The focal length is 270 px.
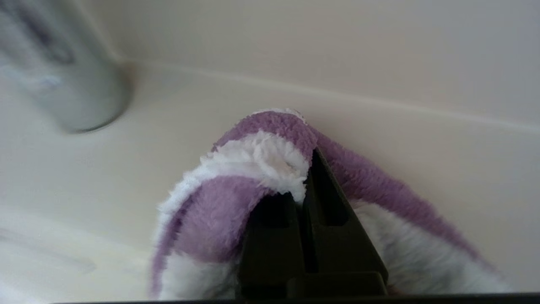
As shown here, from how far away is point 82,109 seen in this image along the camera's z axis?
15.4cm

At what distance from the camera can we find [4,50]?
0.111 meters

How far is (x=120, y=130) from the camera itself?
183 millimetres

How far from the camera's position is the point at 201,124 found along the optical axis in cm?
18.7

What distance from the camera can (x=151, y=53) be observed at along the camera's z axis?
206mm

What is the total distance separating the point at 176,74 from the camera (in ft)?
0.665
